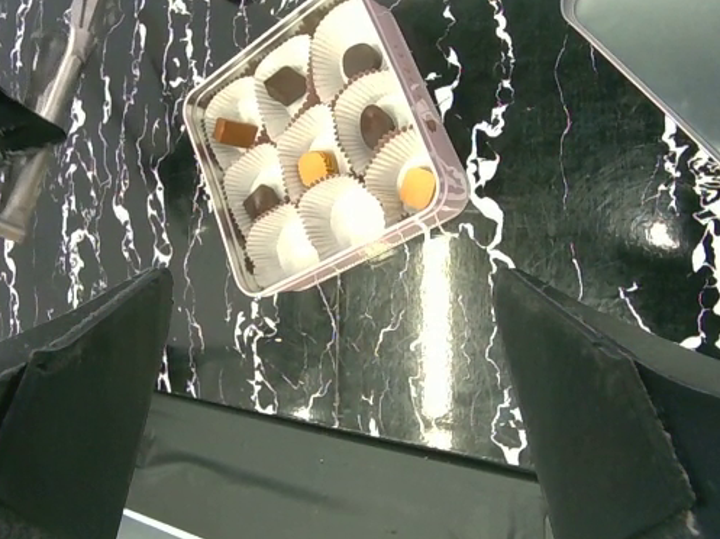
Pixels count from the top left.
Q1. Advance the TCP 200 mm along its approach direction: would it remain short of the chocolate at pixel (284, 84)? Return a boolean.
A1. True

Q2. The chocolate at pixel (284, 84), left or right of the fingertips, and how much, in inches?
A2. 1.6 left

